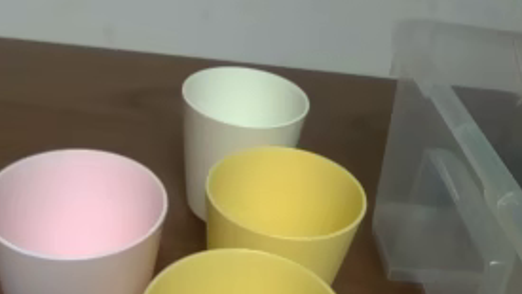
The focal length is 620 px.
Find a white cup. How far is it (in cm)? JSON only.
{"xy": [245, 105], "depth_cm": 39.0}
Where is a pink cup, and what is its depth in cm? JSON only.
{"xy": [73, 207], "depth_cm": 29.5}
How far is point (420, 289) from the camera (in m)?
0.370
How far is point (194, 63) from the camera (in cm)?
58.6
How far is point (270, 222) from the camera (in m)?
0.326
